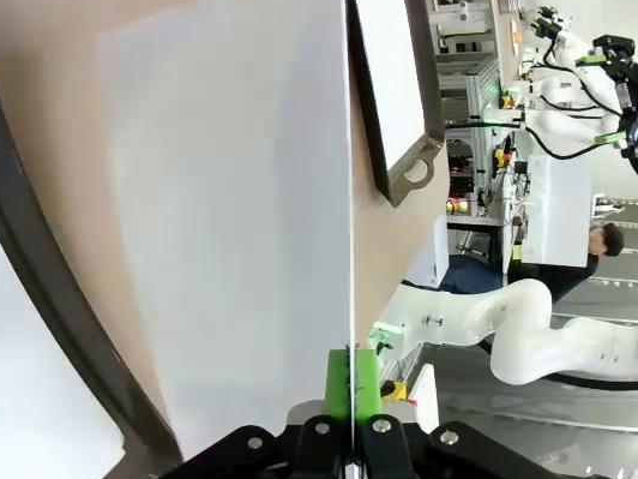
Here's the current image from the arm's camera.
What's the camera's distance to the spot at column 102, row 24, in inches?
9.5 in
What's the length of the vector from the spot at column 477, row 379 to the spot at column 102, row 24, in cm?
448.8 cm
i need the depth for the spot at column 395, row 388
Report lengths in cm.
107.7 cm
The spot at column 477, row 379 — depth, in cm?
405.4 cm
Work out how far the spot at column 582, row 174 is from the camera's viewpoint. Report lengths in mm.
2089 mm
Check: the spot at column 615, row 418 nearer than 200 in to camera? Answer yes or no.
yes
